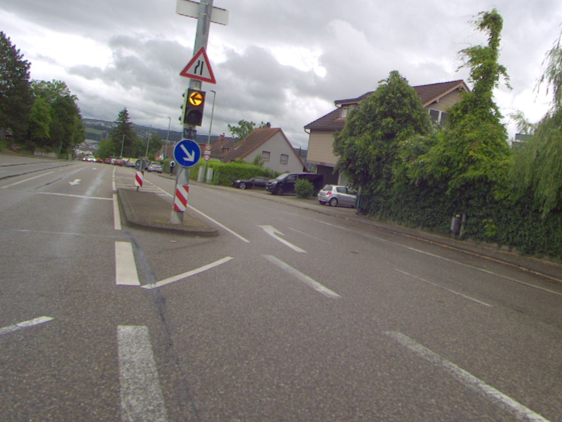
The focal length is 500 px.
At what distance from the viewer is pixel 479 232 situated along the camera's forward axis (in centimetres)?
1896

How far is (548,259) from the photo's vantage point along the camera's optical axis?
16.0 metres

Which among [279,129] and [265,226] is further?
[279,129]

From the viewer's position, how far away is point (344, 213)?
29696mm

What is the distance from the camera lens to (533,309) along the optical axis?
26.2ft

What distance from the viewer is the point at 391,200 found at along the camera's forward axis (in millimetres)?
24659

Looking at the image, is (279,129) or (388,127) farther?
(279,129)

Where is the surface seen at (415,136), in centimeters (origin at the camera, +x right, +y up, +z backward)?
(715, 378, -2579)

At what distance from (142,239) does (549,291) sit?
853cm

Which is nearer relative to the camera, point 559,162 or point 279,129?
point 559,162

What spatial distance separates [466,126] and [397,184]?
245 inches

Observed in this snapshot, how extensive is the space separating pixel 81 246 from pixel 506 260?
12.4m

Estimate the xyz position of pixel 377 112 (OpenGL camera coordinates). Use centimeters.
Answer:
(517, 501, -2596)

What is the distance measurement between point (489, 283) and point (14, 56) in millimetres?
75842

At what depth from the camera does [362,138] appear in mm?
25486

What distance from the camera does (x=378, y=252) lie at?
13.0 m

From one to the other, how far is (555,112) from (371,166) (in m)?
13.0

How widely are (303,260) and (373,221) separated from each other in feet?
53.0

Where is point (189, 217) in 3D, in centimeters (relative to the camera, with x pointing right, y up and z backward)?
(-239, -17, -1370)

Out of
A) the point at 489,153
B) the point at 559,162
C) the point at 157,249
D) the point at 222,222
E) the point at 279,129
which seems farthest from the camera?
the point at 279,129

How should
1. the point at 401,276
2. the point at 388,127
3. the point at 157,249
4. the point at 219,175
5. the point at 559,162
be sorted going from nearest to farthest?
the point at 157,249 → the point at 401,276 → the point at 559,162 → the point at 388,127 → the point at 219,175

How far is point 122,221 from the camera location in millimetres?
12018

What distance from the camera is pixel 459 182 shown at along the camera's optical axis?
1912cm
